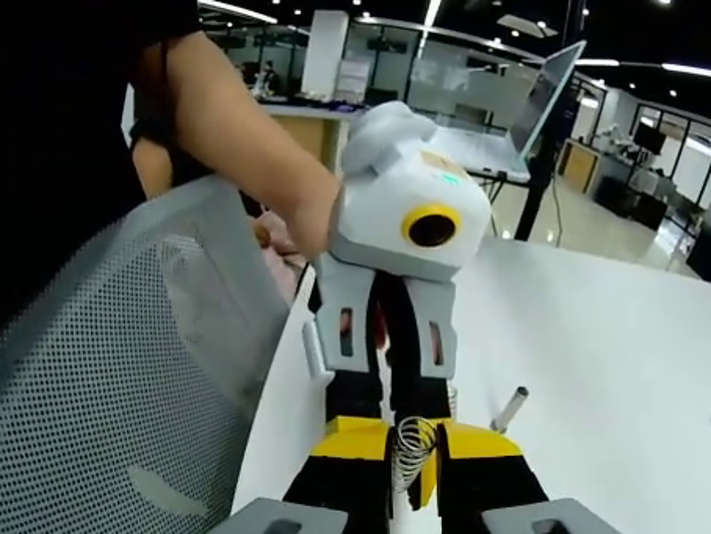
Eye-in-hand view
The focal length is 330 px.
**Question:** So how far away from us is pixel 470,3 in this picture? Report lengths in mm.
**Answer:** 3874 mm.

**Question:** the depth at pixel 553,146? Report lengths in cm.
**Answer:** 58.0 cm from the camera.

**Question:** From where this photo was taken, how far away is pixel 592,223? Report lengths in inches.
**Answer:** About 122.8 in from the camera.

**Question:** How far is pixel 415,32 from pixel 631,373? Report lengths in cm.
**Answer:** Best guess: 579.5 cm.

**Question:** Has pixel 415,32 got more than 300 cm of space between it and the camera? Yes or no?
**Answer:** yes

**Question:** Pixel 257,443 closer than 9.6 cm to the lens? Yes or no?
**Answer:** no

